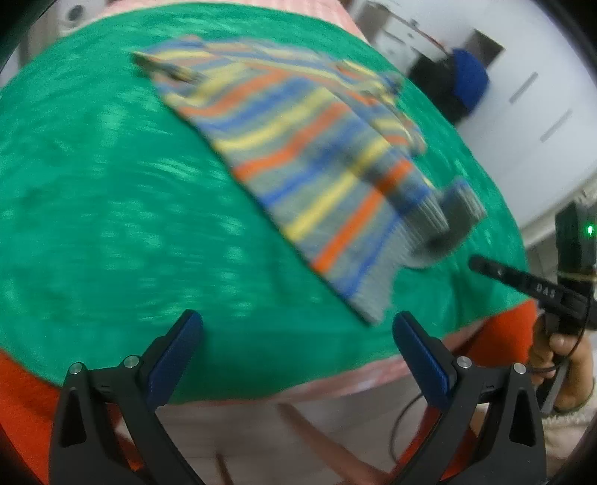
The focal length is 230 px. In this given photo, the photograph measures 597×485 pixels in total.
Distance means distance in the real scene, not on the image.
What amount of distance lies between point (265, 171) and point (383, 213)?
10.1cm

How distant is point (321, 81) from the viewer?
0.282m

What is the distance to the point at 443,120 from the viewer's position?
0.432 metres

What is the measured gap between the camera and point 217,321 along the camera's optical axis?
0.123m

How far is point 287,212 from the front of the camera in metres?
0.160

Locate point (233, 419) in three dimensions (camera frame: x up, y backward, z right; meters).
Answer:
(-0.493, -0.508, -0.176)

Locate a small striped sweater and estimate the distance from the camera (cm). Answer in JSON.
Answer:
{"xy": [306, 157], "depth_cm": 18.1}

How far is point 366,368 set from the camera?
0.154 meters

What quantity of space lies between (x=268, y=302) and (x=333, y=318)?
0.154ft

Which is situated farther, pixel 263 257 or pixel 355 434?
pixel 355 434

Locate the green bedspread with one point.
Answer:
(93,194)

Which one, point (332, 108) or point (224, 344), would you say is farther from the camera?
point (332, 108)

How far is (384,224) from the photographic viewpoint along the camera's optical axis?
0.178 meters

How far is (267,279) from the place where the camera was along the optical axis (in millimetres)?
141

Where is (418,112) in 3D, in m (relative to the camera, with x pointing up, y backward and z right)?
(0.288, -0.377, 0.263)

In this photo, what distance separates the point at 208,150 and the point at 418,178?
17.1 cm

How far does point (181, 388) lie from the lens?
107 millimetres

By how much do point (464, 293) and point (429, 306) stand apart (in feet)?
0.262

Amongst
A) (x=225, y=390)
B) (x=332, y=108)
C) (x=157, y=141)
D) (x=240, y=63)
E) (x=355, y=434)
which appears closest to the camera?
(x=225, y=390)
